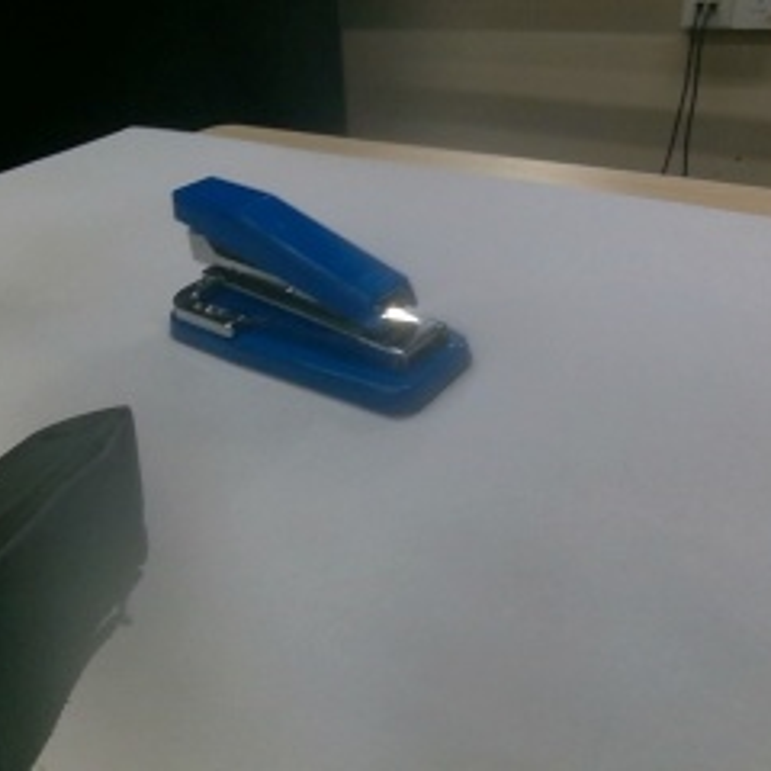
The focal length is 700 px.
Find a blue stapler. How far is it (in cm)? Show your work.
Pixel: (297, 306)
Endpoints: (284, 376), (337, 235)
Size in pixels = sqrt((337 - 284)**2 + (376 - 235)**2) = 151 px
True size ~ 5.8 cm
Depth = focal length * true size / size in pixels = 700 * 5.8 / 151 = 26.9 cm
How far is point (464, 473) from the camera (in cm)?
22.1
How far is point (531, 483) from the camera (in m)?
0.215
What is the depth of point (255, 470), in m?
0.231
